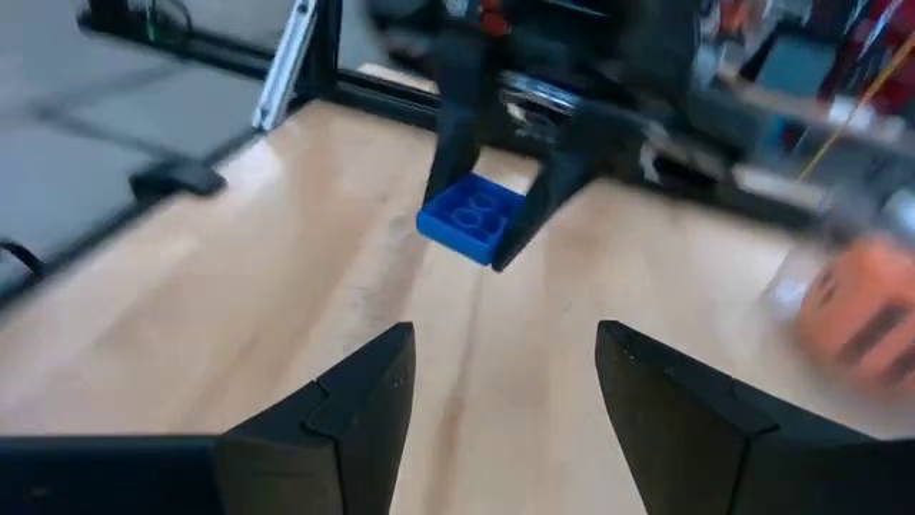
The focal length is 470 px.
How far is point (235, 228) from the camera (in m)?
0.321
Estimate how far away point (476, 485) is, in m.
0.214
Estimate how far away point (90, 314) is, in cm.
24.0
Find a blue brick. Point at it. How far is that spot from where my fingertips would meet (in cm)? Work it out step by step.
Where the fingertips would meet: pixel (504, 341), depth ~ 10.9 cm
Blue brick: pixel (462, 221), depth ~ 19.1 cm
Ahead = object depth - fingertip depth = 19.1 - 10.9 = 8.2 cm
Right of the fingertips ~ -0.9 cm
Down from the fingertips ~ -3.5 cm
Distance = sqrt(ahead**2 + right**2 + down**2) = sqrt(8.2**2 + (-0.9)**2 + (-3.5)**2) = 9.0 cm
